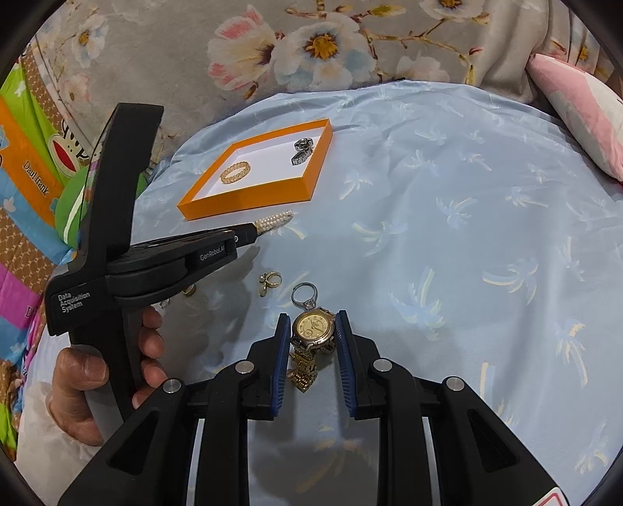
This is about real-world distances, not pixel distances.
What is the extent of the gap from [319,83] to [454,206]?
0.43 meters

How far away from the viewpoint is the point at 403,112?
331mm

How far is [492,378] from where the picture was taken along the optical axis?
0.327ft

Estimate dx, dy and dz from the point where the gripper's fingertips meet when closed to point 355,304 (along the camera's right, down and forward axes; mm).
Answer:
(28, -7, 36)

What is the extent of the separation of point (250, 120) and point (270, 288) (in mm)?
412

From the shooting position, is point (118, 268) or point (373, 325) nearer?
point (118, 268)

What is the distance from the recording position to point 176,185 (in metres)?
0.47

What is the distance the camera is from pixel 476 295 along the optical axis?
0.455 feet

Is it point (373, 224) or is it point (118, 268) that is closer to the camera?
point (118, 268)

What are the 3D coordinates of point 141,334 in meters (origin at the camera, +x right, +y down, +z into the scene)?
(-0.100, 0.042, 0.109)

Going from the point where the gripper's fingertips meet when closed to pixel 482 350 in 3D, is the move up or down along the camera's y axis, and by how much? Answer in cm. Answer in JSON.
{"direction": "down", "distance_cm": 1.8}

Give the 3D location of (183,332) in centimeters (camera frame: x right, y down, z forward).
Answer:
(-11.8, 6.4, 19.1)

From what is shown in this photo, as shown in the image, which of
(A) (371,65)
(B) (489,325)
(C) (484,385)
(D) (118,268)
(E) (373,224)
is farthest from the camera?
(A) (371,65)

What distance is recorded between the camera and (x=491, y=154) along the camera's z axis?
0.24 metres

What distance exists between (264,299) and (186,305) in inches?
3.54

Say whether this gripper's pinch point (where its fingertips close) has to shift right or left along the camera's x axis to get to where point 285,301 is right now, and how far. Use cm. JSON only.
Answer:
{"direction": "left", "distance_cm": 2.2}

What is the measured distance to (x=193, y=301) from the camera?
0.704 feet

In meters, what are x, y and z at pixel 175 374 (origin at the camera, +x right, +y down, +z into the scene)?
(-0.116, 0.095, 0.162)

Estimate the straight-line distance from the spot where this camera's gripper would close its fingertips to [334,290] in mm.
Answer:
53

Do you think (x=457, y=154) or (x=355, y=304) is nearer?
(x=355, y=304)

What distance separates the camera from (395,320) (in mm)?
147

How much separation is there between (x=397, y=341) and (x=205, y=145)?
1.891 feet

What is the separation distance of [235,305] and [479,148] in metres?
0.37

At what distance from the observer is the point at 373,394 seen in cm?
6.8

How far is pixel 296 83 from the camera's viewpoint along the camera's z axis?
44.0cm

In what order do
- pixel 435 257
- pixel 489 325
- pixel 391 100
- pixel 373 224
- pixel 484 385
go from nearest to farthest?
1. pixel 484 385
2. pixel 489 325
3. pixel 435 257
4. pixel 373 224
5. pixel 391 100
